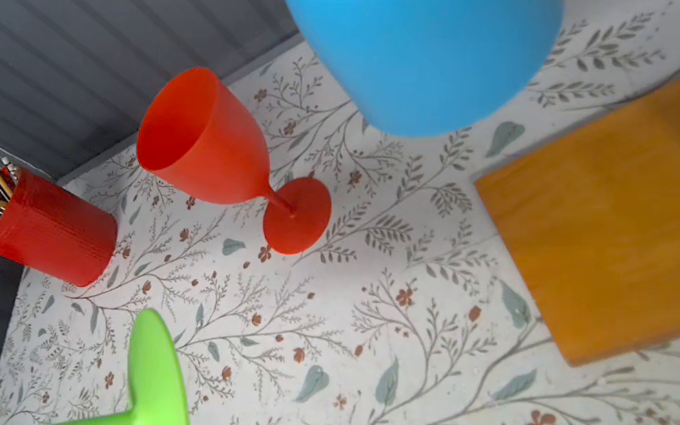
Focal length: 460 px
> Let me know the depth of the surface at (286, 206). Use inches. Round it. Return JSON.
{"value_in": 17}
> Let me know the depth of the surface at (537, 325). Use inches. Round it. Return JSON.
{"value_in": 13}
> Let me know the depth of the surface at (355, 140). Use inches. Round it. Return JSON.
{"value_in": 18}
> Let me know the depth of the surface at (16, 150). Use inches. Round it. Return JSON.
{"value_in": 28}
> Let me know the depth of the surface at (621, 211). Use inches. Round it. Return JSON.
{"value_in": 12}
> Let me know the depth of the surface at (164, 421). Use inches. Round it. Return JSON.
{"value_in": 6}
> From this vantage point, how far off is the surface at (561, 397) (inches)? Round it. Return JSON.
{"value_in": 12}
